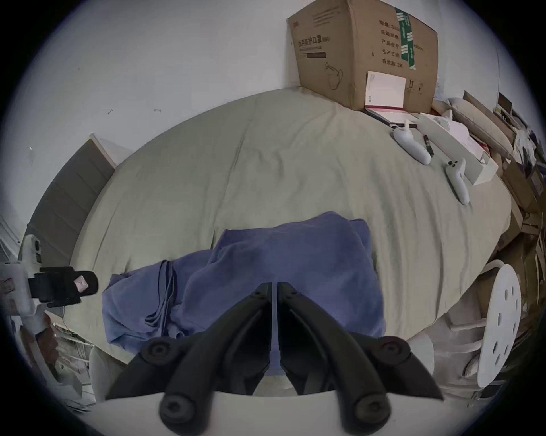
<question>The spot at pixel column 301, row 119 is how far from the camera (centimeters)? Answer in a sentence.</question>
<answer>It's roughly 43.3 cm from the lens.</answer>
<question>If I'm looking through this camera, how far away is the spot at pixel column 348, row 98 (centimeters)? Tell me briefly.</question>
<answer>44.8 cm from the camera.</answer>
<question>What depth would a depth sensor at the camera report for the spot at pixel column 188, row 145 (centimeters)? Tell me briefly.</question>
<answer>Close to 49.5 cm.</answer>
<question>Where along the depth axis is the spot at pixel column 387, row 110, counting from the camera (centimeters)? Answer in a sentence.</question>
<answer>It's about 41.6 cm away.</answer>
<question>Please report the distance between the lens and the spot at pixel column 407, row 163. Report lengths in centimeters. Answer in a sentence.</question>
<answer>The camera is 26.0 cm from the spot at pixel column 407, row 163.</answer>
